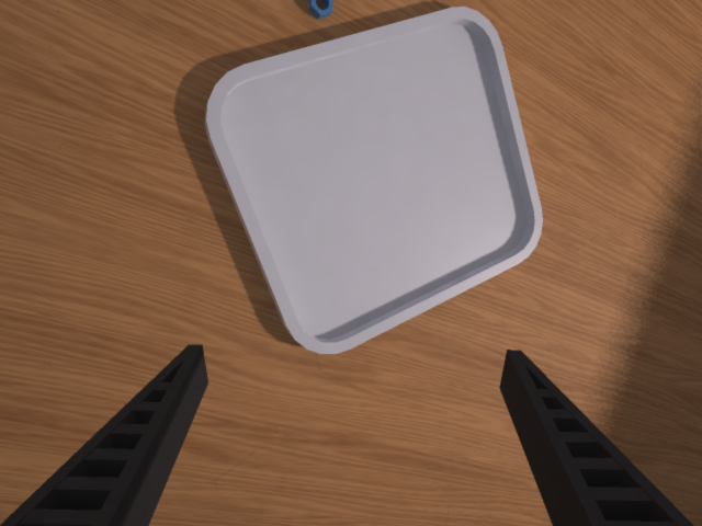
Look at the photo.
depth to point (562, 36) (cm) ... 34.1
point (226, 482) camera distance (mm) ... 285
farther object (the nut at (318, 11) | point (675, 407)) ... point (675, 407)
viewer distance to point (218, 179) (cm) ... 26.4
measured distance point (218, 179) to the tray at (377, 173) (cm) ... 9.8
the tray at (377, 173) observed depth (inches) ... 11.7
